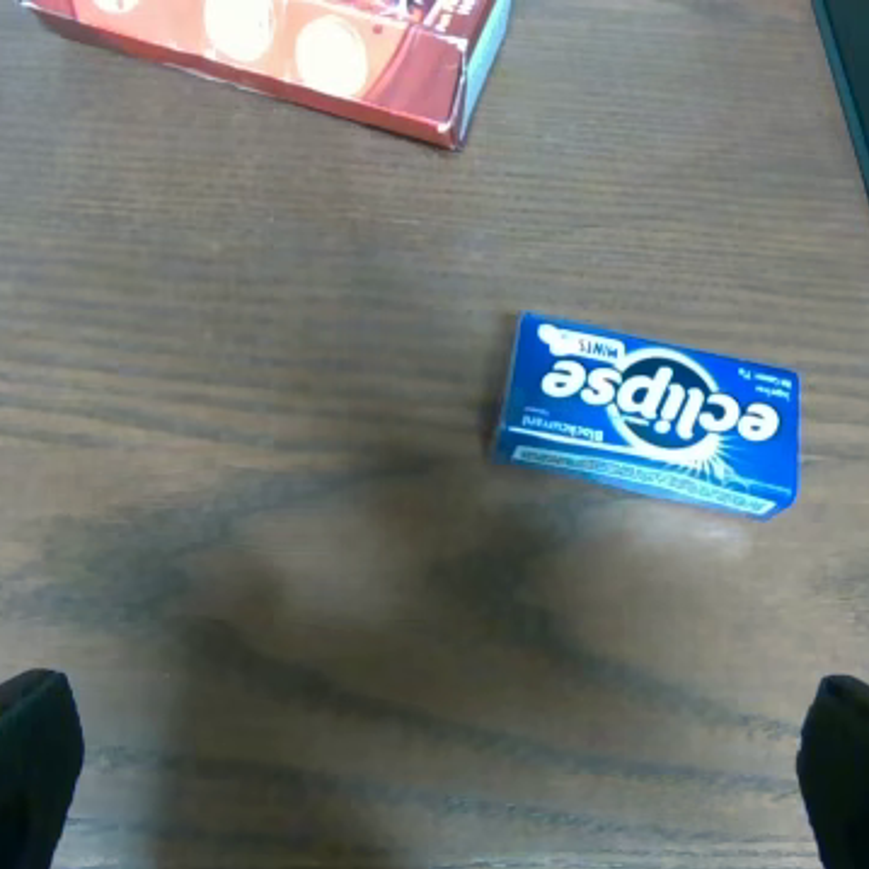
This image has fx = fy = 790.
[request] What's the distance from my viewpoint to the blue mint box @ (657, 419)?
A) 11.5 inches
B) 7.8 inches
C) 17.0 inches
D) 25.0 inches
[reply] B
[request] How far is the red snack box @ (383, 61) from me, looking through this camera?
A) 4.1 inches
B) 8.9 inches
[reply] B
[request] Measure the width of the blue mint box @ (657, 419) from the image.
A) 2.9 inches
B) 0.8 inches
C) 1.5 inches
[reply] C
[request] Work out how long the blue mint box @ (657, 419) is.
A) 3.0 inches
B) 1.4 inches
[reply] A
